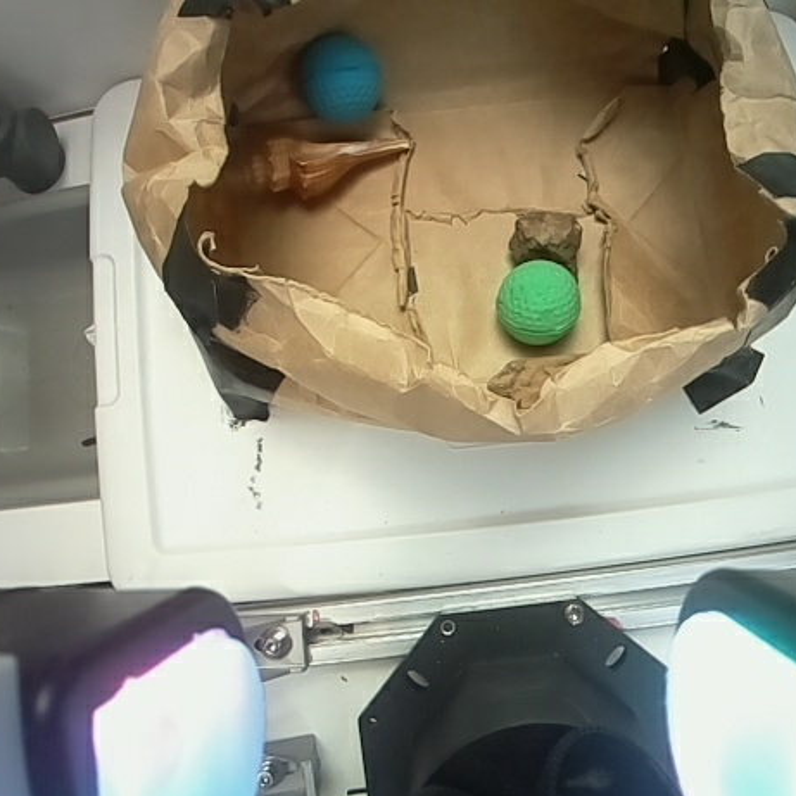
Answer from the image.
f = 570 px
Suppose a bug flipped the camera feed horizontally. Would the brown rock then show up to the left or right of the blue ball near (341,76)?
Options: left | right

left

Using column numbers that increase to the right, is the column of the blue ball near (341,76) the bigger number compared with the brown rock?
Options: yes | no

no

